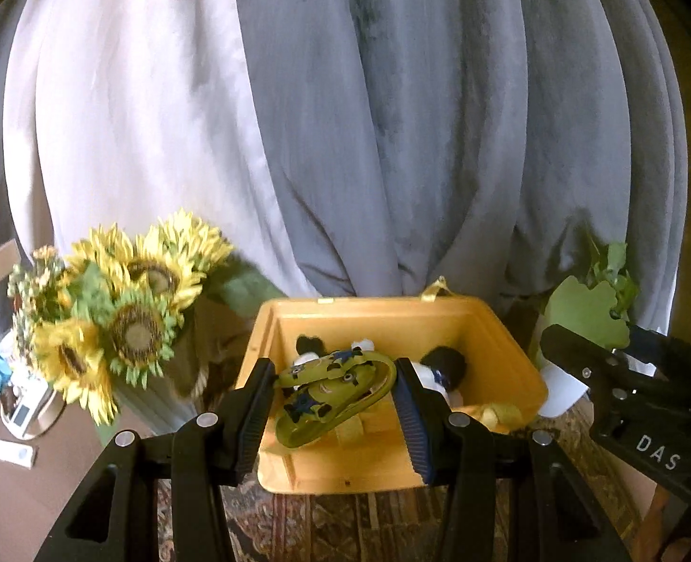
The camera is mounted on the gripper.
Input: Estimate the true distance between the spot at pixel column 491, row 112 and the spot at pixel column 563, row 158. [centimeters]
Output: About 14.4 centimetres.
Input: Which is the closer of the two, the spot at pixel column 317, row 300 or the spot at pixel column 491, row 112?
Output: The spot at pixel column 491, row 112.
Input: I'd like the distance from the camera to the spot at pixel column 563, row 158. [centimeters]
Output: About 29.0 centimetres.
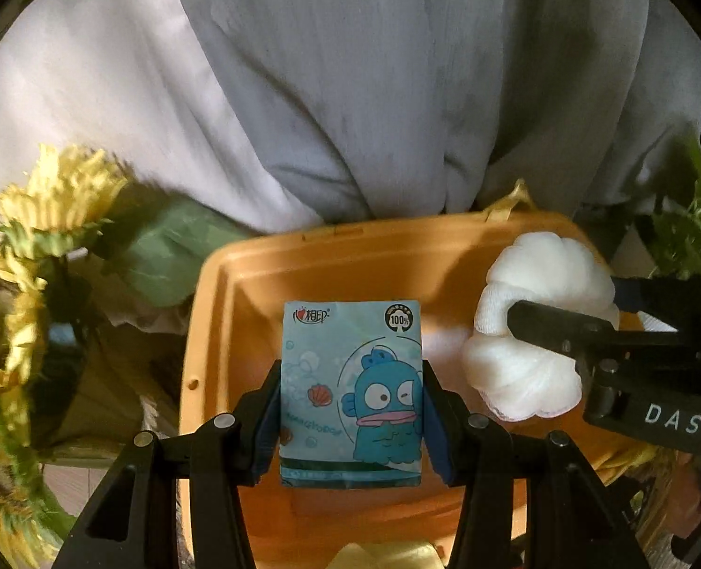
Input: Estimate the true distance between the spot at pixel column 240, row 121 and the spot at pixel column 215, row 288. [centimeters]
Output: About 15.4 centimetres.
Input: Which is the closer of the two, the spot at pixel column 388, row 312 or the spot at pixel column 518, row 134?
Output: The spot at pixel column 388, row 312.
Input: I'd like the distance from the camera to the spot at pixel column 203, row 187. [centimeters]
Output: About 18.1 centimetres.
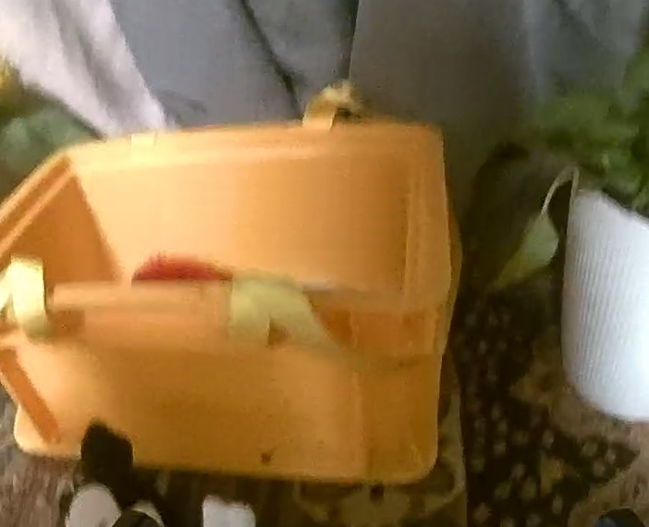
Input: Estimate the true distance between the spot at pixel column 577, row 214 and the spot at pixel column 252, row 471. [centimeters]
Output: About 23.8 centimetres.
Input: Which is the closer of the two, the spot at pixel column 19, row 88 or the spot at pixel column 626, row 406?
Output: The spot at pixel column 626, row 406.
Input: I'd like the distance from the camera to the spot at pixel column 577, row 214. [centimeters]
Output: About 29.2 centimetres.
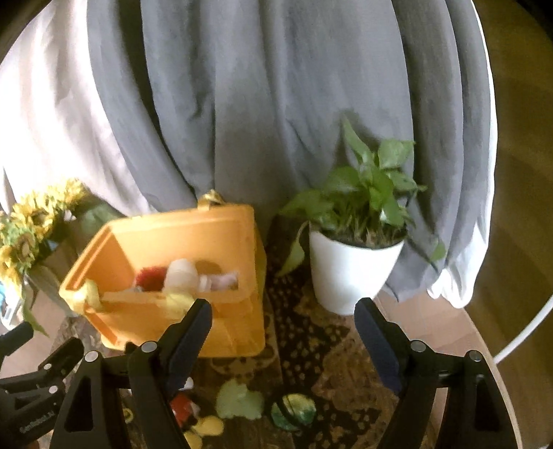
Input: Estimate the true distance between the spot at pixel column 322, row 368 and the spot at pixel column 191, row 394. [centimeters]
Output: About 18.8 centimetres.
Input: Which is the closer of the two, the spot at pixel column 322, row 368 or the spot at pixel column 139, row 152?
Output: The spot at pixel column 322, row 368.
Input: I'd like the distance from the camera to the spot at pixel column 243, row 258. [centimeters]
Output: About 25.3 centimetres.
